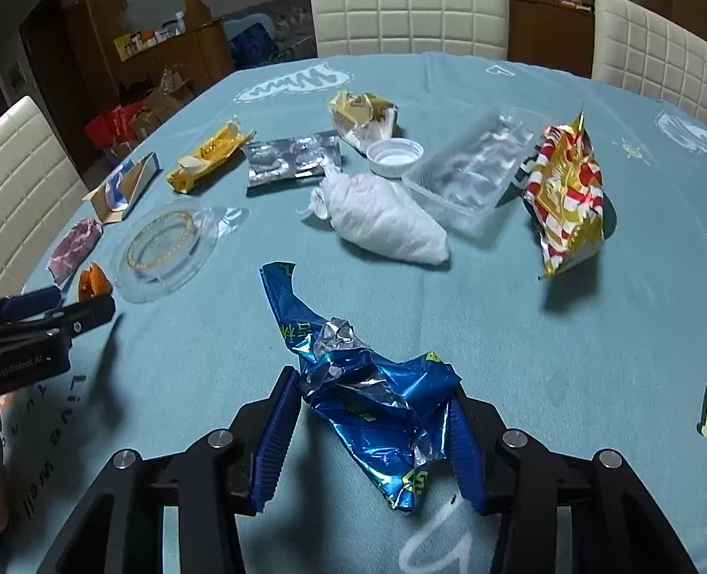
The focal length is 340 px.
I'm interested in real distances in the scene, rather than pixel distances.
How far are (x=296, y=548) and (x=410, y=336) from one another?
10.3 centimetres

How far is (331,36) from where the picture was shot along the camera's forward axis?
21.89 inches

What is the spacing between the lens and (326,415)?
3.96 inches

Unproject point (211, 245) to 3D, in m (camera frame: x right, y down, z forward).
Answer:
(-0.092, -0.027, 0.204)

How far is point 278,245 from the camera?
0.194m

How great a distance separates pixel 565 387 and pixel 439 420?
7.0cm

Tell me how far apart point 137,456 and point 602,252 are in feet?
0.774

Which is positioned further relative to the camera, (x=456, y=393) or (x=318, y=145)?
(x=318, y=145)

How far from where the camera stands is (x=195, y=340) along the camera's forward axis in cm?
16.0

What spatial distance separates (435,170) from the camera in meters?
0.220

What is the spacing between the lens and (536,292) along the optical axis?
6.01 inches

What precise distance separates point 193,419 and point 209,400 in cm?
1.2

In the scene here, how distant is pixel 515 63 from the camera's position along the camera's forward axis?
1.361ft

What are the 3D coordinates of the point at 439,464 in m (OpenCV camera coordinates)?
(0.032, 0.067, 0.112)

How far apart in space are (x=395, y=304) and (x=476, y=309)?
3.9 cm

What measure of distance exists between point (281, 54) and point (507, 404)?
2.916 meters

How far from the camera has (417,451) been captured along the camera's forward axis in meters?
0.093

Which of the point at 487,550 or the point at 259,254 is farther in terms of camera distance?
the point at 259,254

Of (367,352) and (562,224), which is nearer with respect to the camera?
(367,352)

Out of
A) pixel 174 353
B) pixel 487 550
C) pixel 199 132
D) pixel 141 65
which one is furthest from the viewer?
pixel 141 65

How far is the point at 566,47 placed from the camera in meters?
0.465

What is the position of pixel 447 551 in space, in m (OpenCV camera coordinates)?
(0.033, 0.095, 0.090)

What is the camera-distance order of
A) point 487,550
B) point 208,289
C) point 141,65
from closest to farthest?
point 487,550
point 208,289
point 141,65
